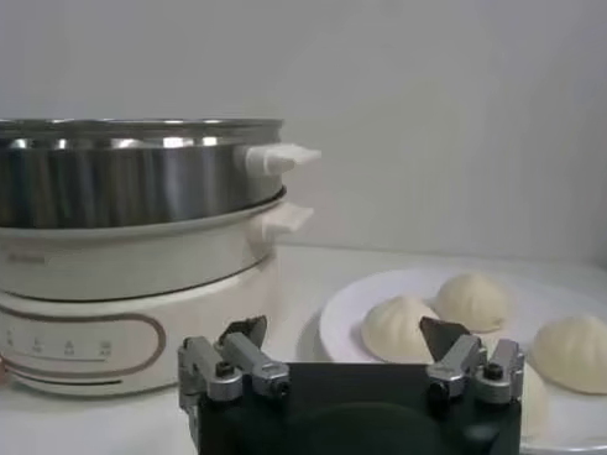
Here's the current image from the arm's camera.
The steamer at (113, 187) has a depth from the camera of 0.273 m.
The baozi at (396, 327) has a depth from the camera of 0.350 m.
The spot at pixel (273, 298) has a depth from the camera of 0.413 m.
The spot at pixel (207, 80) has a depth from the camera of 0.690 m.
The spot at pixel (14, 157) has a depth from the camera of 0.263 m.
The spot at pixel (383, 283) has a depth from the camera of 0.478 m.
